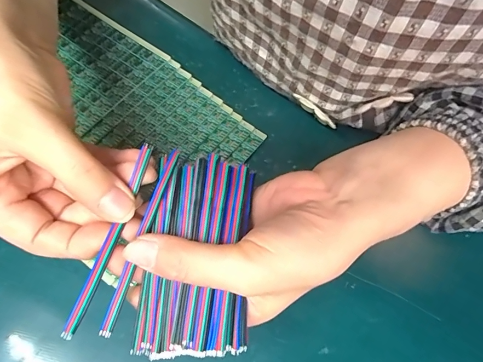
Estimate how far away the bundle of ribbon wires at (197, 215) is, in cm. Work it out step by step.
Edge pixels: (210, 154), (199, 358)
Real size ≈ 10.7 cm
Size in pixels = √((210 − 199)² + (358 − 154)²) = 204 px
Focal length ≈ 350 px
Depth = focal length × real size ÷ size in pixels = 350 × 10.7 ÷ 204 = 18.4 cm
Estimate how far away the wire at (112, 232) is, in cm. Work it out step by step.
Edge pixels: (149, 145), (66, 340)
Real size ≈ 10.5 cm
Size in pixels = √((149 − 66)² + (340 − 145)²) = 212 px
Depth = focal length × real size ÷ size in pixels = 350 × 10.5 ÷ 212 = 17.3 cm
